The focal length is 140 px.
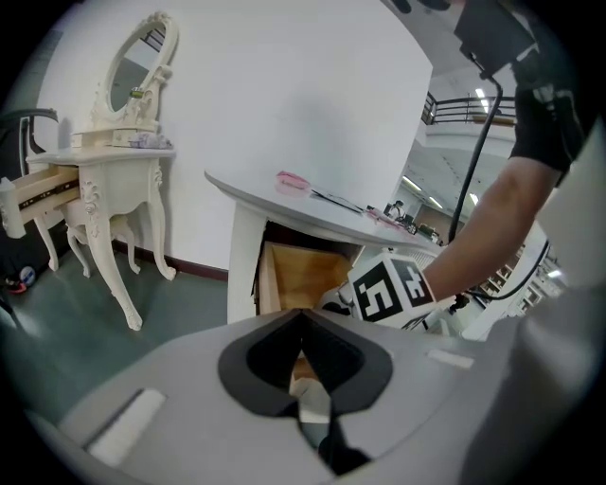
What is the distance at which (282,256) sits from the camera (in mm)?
344

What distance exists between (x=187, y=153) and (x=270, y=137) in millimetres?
412

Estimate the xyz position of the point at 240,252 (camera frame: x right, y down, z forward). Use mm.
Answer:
(-164, 27, 363)

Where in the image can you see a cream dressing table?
(114,180)

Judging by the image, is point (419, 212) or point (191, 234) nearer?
point (191, 234)

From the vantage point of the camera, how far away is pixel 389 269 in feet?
0.40

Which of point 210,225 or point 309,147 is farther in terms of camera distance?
point 210,225

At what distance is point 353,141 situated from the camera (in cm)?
62.6

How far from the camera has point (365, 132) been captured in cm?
60.8

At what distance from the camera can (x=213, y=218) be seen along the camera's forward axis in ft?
2.28

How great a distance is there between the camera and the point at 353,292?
0.16m

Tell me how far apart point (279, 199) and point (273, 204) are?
0.089ft

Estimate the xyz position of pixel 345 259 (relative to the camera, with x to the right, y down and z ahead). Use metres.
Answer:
(0.120, 0.047, 0.385)

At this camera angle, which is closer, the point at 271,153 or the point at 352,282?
the point at 352,282

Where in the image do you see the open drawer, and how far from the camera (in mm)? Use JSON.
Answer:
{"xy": [305, 277], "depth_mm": 387}

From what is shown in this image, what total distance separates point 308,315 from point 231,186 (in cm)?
16.7

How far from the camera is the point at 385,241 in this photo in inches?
7.48

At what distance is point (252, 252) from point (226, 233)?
52.7cm

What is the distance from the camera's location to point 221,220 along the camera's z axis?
0.71 meters
